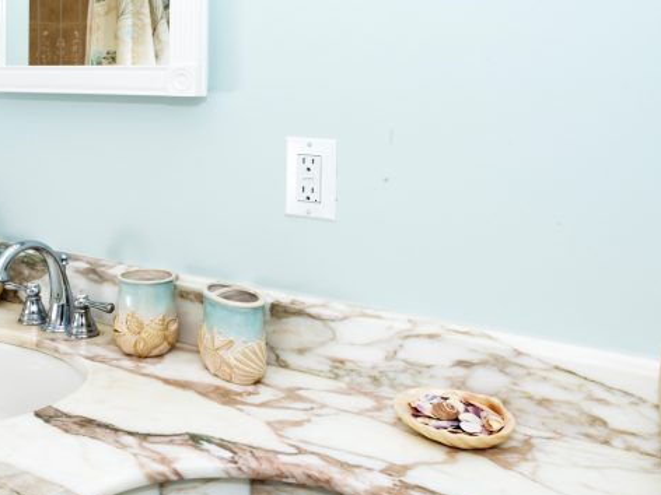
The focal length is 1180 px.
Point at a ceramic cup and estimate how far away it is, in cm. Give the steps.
Location: (233, 333)
Edge pixels: (224, 284), (241, 385)
Apparent span = sqrt((241 - 224)^2 + (385 - 284)^2) = 102 px
True span ≈ 13.2 cm
Distance = focal length * true span / apparent span = 1180 * 13.2 / 102 = 152.7 cm
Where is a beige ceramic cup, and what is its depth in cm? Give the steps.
Location: (146, 313)
Edge pixels: (143, 357), (149, 270)
Apparent span = sqrt((149 - 143)^2 + (357 - 270)^2) = 87 px
True span ≈ 11.9 cm
Distance = focal length * true span / apparent span = 1180 * 11.9 / 87 = 161.4 cm
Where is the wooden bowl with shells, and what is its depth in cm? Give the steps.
Location: (455, 417)
Edge pixels: (392, 404), (514, 428)
Apparent span = sqrt((514 - 392)^2 + (428 - 404)^2) = 124 px
True span ≈ 14.6 cm
Distance = focal length * true span / apparent span = 1180 * 14.6 / 124 = 138.9 cm
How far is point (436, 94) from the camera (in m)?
1.467
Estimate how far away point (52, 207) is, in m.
1.853
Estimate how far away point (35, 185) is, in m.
1.874
